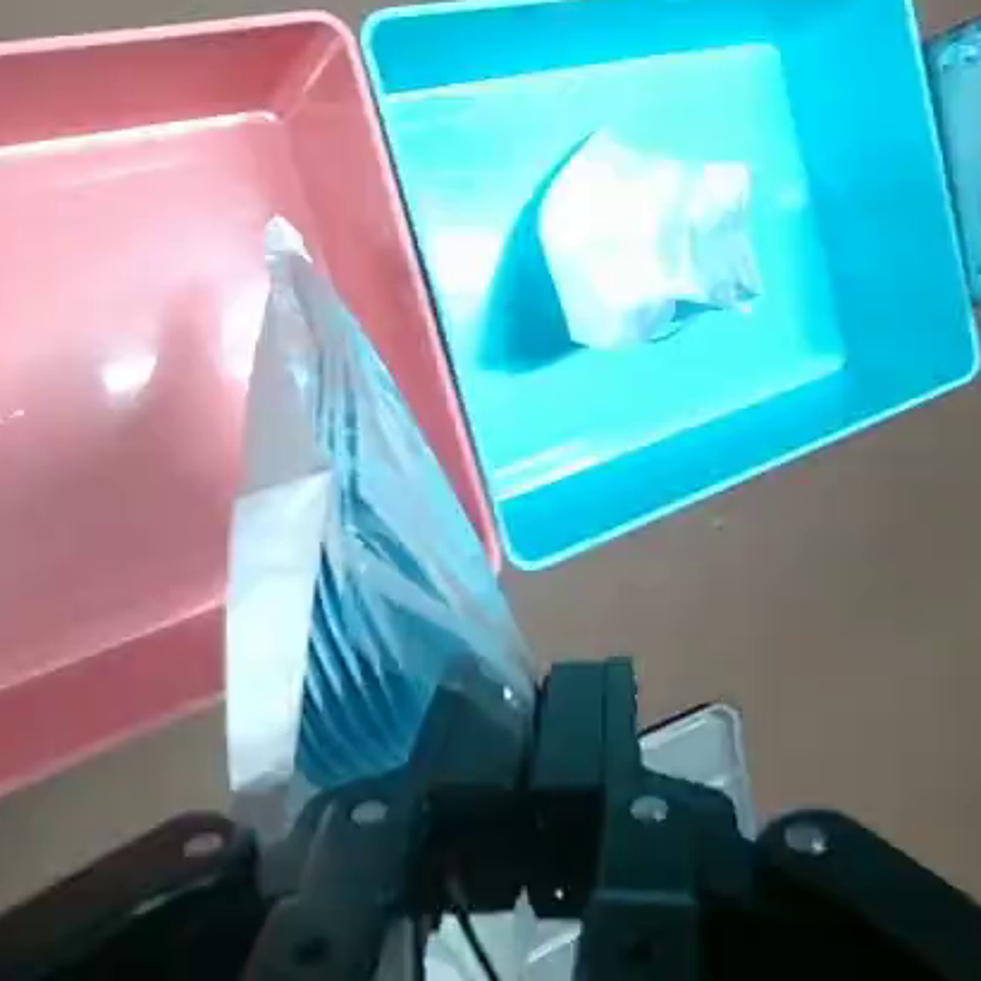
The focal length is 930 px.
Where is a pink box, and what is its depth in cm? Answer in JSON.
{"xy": [51, 206], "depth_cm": 39.8}
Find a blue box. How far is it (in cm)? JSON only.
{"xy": [784, 72], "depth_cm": 60.0}
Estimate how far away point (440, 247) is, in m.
0.49
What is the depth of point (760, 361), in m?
0.59
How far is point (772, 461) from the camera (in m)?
0.47
